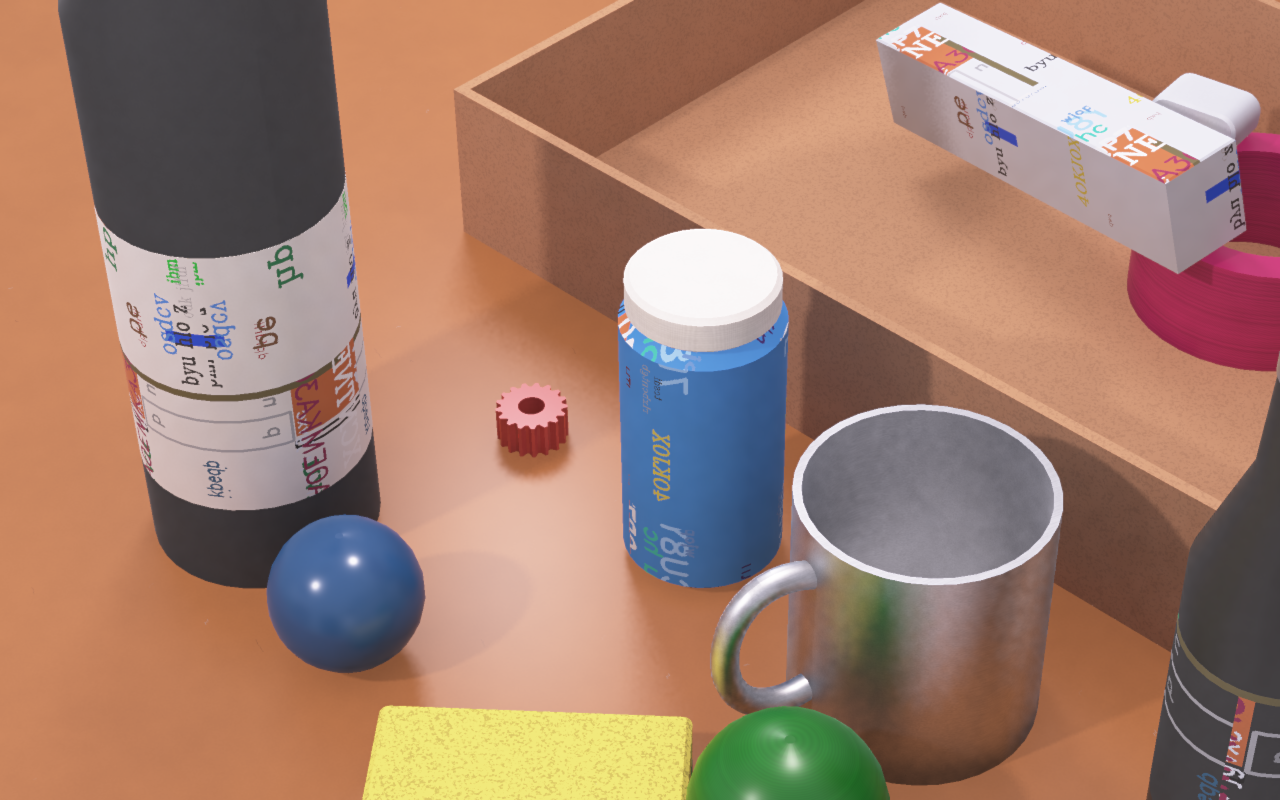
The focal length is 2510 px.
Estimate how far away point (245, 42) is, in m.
0.804
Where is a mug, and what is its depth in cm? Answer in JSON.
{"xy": [902, 636], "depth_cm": 82.5}
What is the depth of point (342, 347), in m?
0.906
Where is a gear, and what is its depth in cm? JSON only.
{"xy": [532, 420], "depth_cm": 99.9}
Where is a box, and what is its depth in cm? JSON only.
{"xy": [1065, 136], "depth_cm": 101.9}
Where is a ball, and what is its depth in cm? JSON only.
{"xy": [345, 594], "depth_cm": 87.8}
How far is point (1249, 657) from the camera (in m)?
0.736
